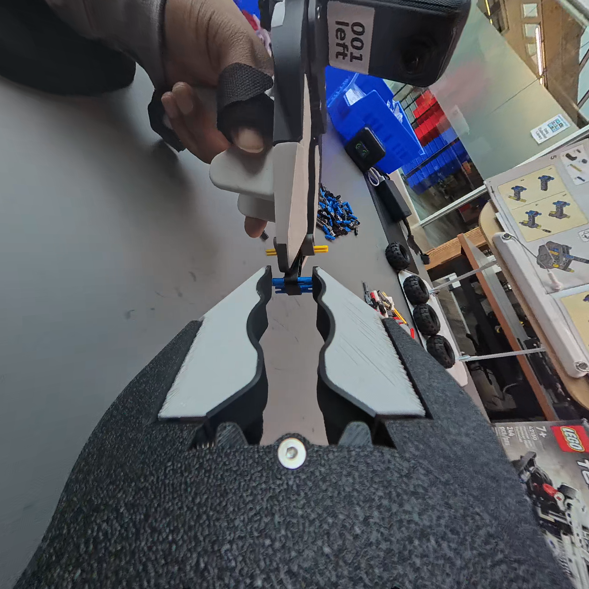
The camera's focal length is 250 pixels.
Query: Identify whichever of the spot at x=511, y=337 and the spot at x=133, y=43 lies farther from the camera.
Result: The spot at x=511, y=337
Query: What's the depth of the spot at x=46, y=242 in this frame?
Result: Approx. 13.6 centimetres
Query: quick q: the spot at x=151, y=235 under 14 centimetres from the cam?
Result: No
